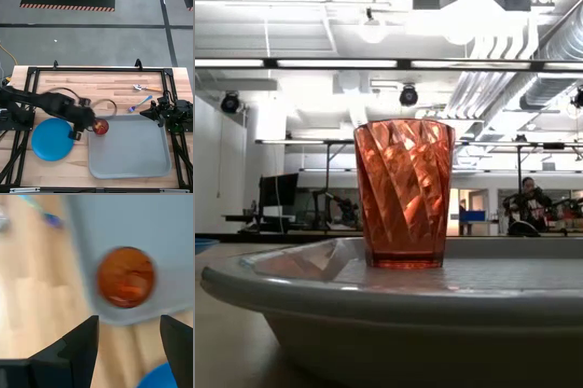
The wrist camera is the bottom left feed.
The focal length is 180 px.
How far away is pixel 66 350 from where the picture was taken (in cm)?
6.4

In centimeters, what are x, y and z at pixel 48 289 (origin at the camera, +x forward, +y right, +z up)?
(43.1, -11.1, 0.6)

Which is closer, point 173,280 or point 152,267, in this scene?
point 152,267

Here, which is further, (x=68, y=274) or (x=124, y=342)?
(x=68, y=274)

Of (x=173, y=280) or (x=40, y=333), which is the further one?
(x=40, y=333)

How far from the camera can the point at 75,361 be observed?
0.061 meters

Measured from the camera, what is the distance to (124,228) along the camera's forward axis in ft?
1.253

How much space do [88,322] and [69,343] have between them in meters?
0.027

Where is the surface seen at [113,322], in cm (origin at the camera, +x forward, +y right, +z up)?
(35.6, 3.4, -6.4)

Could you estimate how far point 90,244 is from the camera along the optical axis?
402mm

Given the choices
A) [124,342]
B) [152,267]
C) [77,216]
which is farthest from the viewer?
[77,216]

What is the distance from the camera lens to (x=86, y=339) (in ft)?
0.243

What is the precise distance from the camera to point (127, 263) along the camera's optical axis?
0.265m

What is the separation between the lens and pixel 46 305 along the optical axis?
429 mm

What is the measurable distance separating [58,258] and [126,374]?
0.981 feet

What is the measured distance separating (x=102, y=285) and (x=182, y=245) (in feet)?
0.644

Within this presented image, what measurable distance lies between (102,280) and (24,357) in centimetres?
29.5

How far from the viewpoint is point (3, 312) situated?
46.3 cm

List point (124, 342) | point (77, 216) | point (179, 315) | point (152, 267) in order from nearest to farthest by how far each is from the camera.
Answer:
point (152, 267) < point (179, 315) < point (124, 342) < point (77, 216)

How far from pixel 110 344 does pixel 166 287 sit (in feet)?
0.544

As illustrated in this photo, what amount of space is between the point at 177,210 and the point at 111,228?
0.465 ft

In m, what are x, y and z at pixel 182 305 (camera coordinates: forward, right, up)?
(0.324, 0.165, -0.027)

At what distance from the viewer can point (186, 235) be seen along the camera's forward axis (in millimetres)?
338
